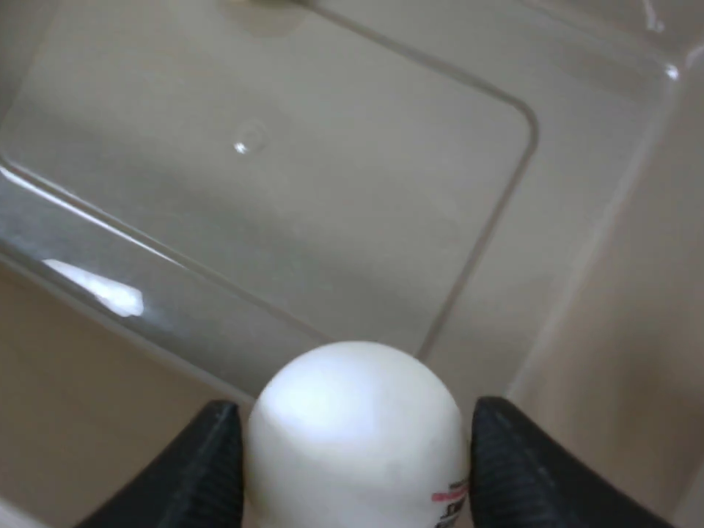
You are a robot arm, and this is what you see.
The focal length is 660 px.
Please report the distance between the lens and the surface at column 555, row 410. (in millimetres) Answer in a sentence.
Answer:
From where the picture was taken, the surface at column 555, row 410 is about 205 millimetres away.
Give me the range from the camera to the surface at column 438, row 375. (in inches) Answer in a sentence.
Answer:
The estimated depth of the surface at column 438, row 375 from the camera is 8.6 inches.
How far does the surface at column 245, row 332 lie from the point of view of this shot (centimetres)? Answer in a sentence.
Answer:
The depth of the surface at column 245, row 332 is 22.8 centimetres.
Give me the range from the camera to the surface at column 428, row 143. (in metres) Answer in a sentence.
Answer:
The surface at column 428, row 143 has a depth from the camera of 0.219 metres.
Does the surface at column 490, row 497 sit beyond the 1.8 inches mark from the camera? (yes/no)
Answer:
Yes.
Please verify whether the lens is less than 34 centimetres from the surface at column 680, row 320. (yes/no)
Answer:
Yes.
